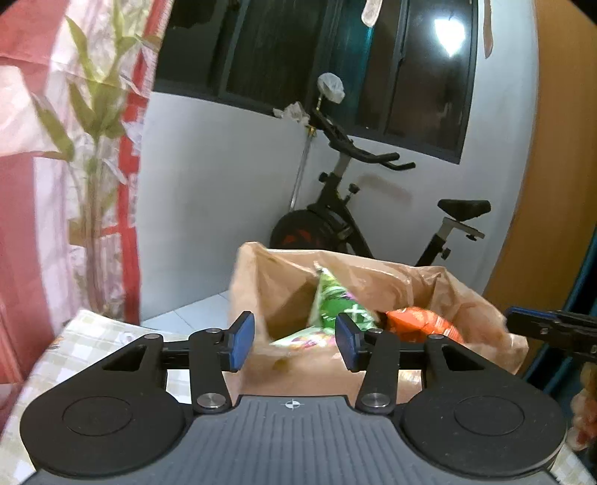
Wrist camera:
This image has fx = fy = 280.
Depth estimate for the orange snack packet @ <421, 324>, please. Report lengths in cm.
~26 centimetres.
Depth estimate for the desk @ <75, 358>, please. Report lengths in cm.
~32 centimetres.
Depth estimate for the spot at <406, 147>, please. Report lengths in cm.
~136 centimetres.
Depth estimate for the brown paper bag @ <373, 283>, please. Report lengths in cm.
~37 centimetres.
Depth estimate for the spot at <354, 164>, please. Report lengths in cm.
~151 centimetres.
Depth estimate for the green snack packet @ <331, 302>, please. Report lengths in cm.
~31 centimetres.
Based on this photo, what's the distance between the orange snack packet @ <421, 324> and the green snack packet @ <331, 302>? Report lengths in cm.
~10 centimetres.
